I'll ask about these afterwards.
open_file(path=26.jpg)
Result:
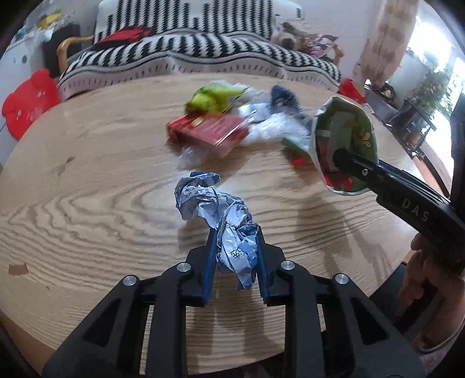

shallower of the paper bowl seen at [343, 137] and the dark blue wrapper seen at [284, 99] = paper bowl
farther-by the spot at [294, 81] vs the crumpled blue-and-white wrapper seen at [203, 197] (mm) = 345
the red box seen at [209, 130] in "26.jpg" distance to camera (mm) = 191
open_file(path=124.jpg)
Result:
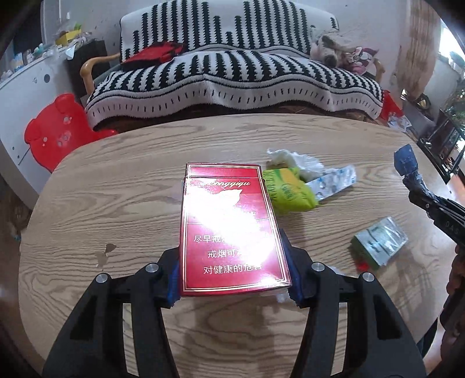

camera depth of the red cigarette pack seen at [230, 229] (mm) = 99
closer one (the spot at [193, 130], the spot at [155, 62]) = spot at [193, 130]
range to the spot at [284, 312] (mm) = 152
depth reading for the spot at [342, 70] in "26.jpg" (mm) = 1518
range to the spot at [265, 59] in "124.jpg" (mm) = 665
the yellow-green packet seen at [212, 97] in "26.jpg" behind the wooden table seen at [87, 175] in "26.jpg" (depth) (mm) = 52
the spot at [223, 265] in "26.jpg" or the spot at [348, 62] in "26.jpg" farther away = spot at [348, 62] in "26.jpg"
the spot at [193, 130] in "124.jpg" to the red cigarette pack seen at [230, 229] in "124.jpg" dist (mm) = 298
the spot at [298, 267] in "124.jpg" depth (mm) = 79
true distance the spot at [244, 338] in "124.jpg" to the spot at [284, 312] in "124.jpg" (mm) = 52
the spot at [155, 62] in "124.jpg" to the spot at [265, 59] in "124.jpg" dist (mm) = 535
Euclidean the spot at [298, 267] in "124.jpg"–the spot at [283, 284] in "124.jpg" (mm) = 12
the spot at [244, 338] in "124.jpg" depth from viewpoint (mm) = 136
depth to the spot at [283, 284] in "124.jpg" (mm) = 78
